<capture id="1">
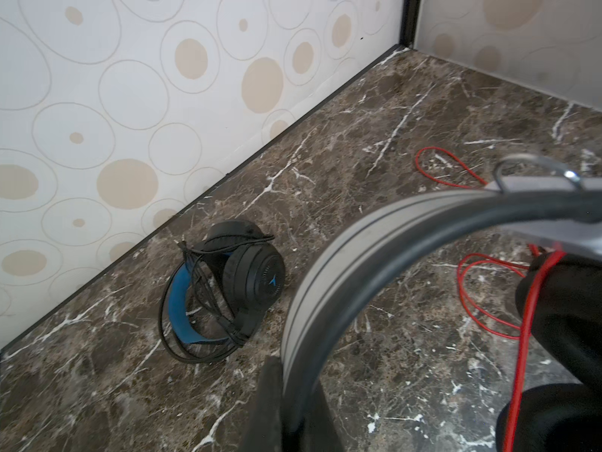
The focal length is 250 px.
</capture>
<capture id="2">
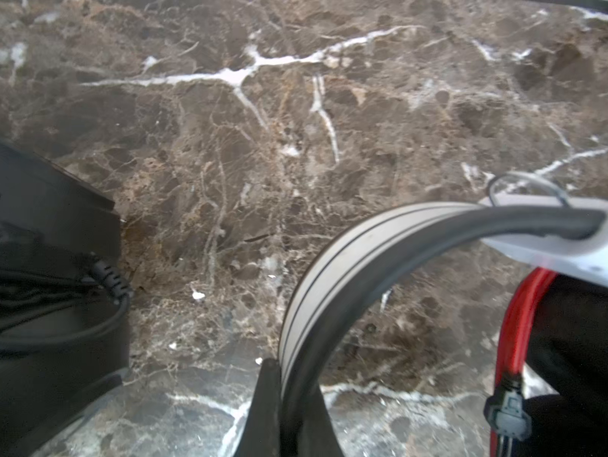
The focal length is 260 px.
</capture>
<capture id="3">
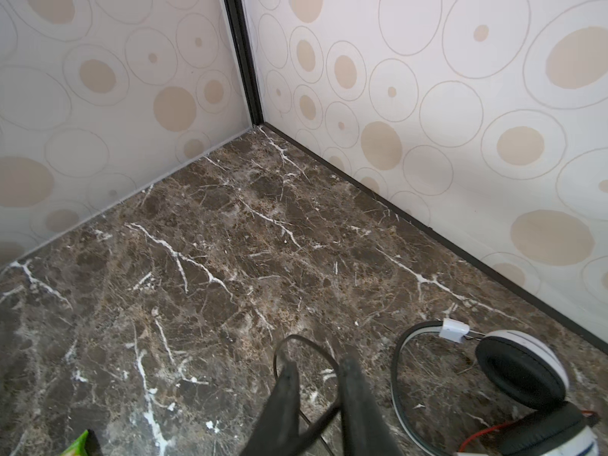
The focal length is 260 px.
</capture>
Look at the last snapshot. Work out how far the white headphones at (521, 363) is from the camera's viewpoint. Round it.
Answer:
The depth is 31 centimeters.
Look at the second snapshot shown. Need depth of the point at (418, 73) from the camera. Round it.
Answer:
The camera is 24 centimeters from the point at (418, 73).
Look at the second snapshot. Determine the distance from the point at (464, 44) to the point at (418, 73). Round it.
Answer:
About 7 centimeters.
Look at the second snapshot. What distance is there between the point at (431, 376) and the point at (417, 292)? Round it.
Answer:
It comes to 6 centimeters.
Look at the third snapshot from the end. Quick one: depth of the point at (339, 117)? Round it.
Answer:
The camera is 58 centimeters from the point at (339, 117).
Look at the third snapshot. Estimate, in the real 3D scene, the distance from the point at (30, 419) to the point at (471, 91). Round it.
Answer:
Around 78 centimeters, point to point.
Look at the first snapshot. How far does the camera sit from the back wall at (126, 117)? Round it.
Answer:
Maybe 41 centimeters.
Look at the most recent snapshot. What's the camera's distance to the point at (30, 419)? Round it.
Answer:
39 centimeters.
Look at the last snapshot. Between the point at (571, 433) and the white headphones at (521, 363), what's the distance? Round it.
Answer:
About 7 centimeters.
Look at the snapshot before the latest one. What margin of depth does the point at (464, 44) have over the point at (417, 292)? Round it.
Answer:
5 centimeters more distance.
